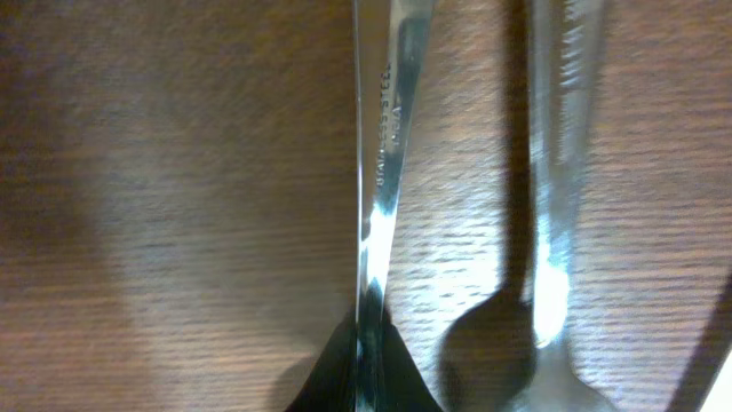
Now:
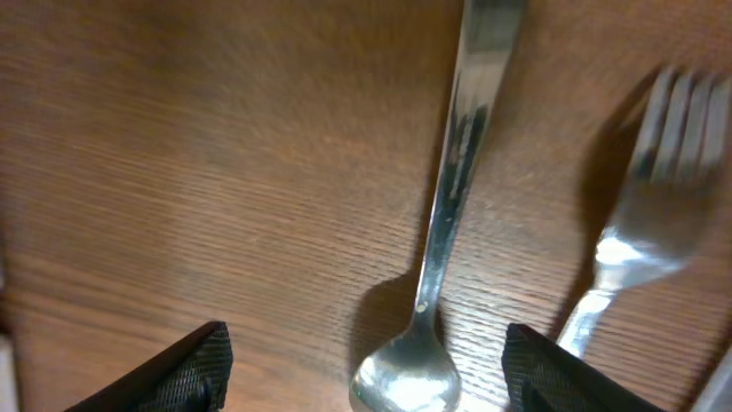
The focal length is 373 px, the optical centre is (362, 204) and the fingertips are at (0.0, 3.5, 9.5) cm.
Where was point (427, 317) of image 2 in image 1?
[553, 353]
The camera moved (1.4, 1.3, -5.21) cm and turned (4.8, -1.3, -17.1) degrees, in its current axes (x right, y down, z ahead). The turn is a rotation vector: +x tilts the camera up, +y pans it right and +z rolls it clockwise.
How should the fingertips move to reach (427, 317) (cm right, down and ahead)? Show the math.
In image 1: (553, 353)
Lens distortion: small
Corrected for the turn = (553, 353) rotated by (-4.8, 1.3, 17.1) degrees = (512, 447)
Disparity in y = 447 − 317 = 130 px
Pixels from centre = 447 − 204 = 243 px
Depth = (focal length × move down − pixels from centre × move ahead) ÷ disparity = (373 × 1.3 − 243 × (-5.21)) ÷ 130 = (484.9 − (-1266.03)) ÷ 130 = 1750.93 ÷ 130 = 13.5 cm
Right of the camera = (x − centre x) × depth ÷ focal length = (427 − 362) × 13.5 ÷ 373 = 2.4 cm
Down from the camera = (y − centre y) × depth ÷ focal length = (317 − 204) × 13.5 ÷ 373 = 4.1 cm
Offset = (right, down, depth) − fingertips = (2.4, 4.1, 13.5) − (0.0, 3.5, 9.5) = (2.4, 0.6, 4.0) cm
If I closed now, would that point be between the fingertips? no
